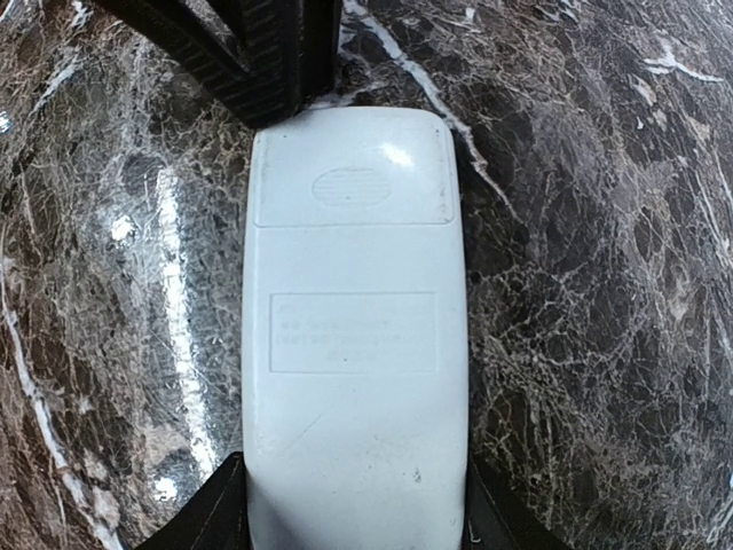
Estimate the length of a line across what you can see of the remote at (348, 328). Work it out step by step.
Actual size ≈ 5.1 cm
Endpoints: (243, 328), (466, 328)
Apparent size = 466 − 243 = 223 px
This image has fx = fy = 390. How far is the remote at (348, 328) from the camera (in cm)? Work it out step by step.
Depth = focal length × actual size ÷ apparent size = 390 × 5.1 ÷ 223 = 8.9 cm
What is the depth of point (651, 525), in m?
0.092
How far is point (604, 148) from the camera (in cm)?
11.8
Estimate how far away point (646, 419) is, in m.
0.100
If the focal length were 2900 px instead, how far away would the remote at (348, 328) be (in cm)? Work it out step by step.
Depth = focal length × actual size ÷ apparent size = 2900 × 5.1 ÷ 223 = 66.3 cm
